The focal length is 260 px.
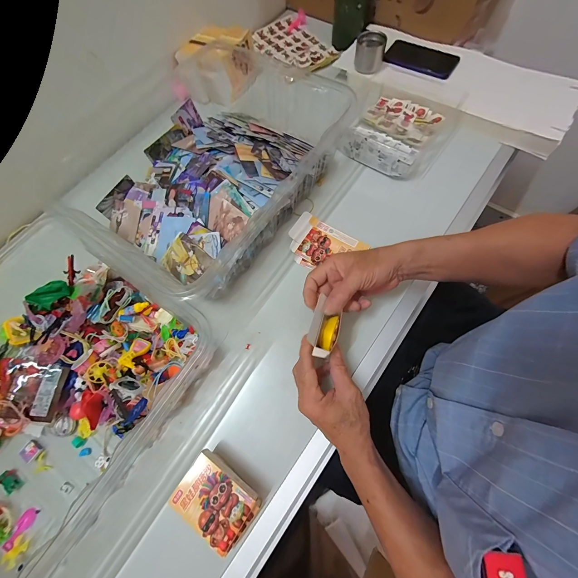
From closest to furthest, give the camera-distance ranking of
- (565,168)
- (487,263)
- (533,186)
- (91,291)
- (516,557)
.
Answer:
(516,557)
(487,263)
(91,291)
(565,168)
(533,186)

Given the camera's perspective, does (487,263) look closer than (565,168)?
Yes

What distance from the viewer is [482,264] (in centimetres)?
33.5

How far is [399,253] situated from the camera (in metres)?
0.34

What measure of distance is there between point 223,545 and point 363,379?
0.893ft

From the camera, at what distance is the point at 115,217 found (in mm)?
482

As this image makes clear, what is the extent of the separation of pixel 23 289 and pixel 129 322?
163 mm

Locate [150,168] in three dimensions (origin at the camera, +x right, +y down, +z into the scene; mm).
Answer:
(-275, -239, 512)

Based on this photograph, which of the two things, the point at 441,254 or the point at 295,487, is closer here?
the point at 441,254

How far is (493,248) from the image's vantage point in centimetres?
32.6

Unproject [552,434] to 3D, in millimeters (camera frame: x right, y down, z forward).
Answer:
(176, 97, 173)

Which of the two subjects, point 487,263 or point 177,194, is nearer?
point 487,263

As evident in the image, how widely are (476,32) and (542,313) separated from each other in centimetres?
92.4

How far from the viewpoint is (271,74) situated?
1.607ft

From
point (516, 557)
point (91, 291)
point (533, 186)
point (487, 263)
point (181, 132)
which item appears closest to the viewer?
point (516, 557)

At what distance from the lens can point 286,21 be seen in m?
0.78

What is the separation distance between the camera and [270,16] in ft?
2.64

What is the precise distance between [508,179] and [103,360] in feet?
4.78

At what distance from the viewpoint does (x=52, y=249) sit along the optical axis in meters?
0.41

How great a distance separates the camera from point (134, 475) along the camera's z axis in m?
0.38

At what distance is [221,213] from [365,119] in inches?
16.59

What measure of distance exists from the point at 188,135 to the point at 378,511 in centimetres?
70.0

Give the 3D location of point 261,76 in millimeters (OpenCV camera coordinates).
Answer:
(-55, -416, 505)
